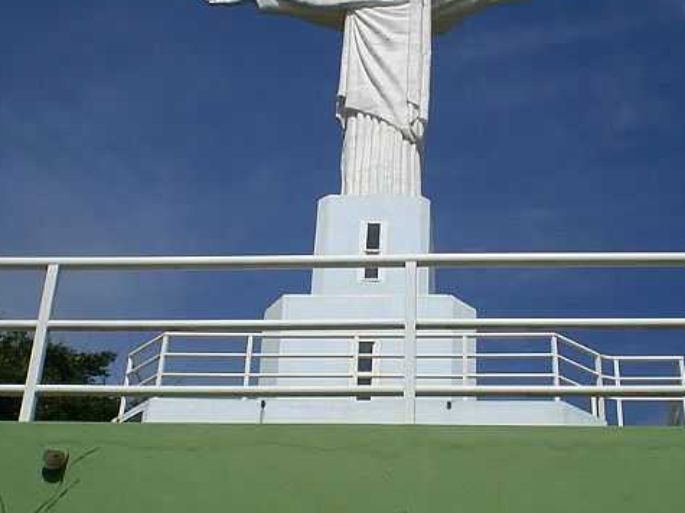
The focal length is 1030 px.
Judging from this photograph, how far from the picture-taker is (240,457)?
4.95 metres

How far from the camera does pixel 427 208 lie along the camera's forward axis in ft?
32.6

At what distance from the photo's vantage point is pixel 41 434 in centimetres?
513

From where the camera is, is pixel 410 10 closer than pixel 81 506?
No

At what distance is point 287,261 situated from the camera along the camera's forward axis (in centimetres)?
540

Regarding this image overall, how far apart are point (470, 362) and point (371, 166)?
2.29 meters

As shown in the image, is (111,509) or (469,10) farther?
(469,10)

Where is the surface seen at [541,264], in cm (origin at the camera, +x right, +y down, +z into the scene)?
(101, 4, 522)

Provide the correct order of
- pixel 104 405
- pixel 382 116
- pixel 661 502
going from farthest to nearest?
pixel 104 405 > pixel 382 116 > pixel 661 502

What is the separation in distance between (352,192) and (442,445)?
550 centimetres

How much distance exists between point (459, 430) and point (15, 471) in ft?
7.02

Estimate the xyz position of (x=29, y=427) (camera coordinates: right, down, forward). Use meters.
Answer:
(-1.52, 0.83, 5.11)

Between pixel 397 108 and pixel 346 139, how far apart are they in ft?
1.99

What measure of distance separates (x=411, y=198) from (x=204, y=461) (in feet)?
17.5

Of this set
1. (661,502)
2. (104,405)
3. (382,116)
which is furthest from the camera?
(104,405)

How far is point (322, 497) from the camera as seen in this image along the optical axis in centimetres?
481

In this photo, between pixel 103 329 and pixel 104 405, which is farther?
pixel 104 405

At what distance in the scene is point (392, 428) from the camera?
490 centimetres

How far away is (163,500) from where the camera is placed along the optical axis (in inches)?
194

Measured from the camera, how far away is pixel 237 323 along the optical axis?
17.0ft

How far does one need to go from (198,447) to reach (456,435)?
123 cm

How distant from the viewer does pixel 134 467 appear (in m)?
5.02

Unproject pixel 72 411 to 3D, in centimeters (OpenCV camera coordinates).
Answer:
(-695, 398, 2711)
